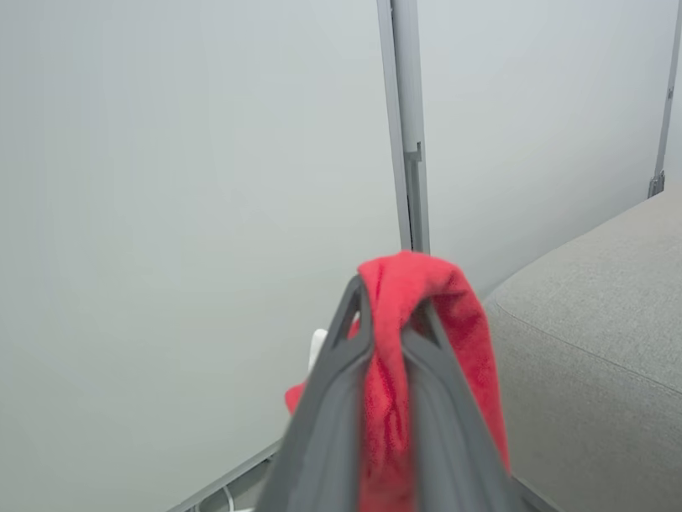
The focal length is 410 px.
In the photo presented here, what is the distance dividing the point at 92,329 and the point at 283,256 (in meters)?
0.250

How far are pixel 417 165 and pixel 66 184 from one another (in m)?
0.504

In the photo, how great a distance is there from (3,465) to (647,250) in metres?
0.833

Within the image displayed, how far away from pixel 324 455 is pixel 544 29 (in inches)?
38.99

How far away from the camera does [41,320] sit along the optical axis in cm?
48.7

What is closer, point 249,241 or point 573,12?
point 249,241

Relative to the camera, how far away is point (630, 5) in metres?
0.945

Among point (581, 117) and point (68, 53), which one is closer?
point (68, 53)

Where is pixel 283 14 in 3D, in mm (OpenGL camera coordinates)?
(-73, 310, -535)

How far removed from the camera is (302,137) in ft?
1.955

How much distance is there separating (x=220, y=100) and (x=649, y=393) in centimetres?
56.7

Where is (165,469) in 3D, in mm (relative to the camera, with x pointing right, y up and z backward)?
(-249, -305, -615)

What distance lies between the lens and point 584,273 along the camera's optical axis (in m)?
0.494

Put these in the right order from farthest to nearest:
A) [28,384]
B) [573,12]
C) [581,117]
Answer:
1. [581,117]
2. [573,12]
3. [28,384]

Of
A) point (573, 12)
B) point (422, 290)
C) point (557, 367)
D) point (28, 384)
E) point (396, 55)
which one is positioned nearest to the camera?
point (422, 290)

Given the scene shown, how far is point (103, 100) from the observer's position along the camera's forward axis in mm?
464

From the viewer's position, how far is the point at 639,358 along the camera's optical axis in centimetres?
36.5

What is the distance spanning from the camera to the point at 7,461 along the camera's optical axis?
0.504 metres

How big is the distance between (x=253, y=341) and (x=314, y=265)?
0.482ft

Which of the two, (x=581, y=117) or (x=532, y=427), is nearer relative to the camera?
(x=532, y=427)

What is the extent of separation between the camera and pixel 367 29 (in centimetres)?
60.3

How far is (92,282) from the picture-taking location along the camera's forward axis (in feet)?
1.655

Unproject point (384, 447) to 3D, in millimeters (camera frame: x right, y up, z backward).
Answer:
(8, -36, -76)
